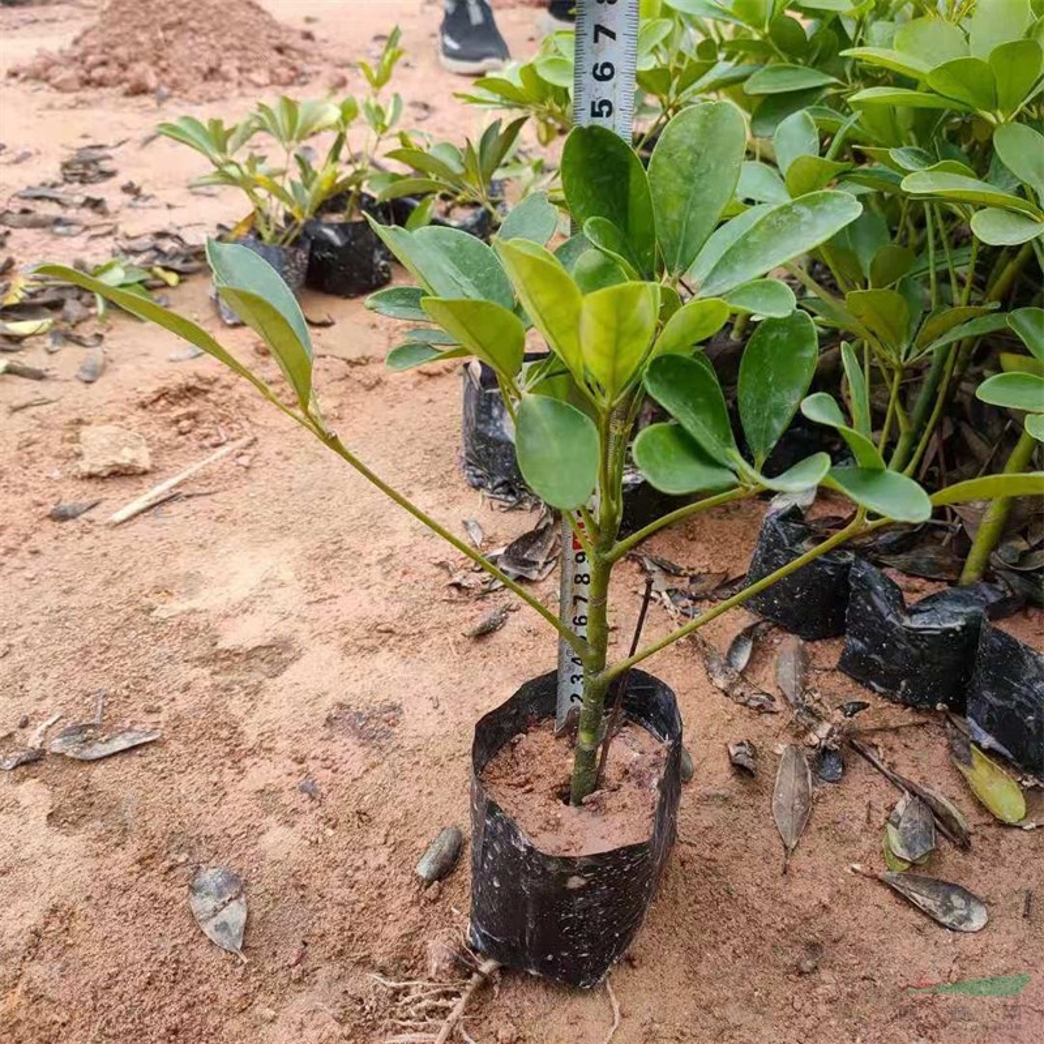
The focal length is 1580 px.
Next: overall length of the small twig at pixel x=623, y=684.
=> Around 3.7 in.
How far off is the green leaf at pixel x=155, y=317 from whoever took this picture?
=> Around 20.2 in.
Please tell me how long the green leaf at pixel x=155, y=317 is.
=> Around 3.5 in.
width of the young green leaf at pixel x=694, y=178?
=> Around 1.2 in.
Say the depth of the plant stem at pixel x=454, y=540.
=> Around 22.5 in.
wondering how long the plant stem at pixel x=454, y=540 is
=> Around 5.2 in.
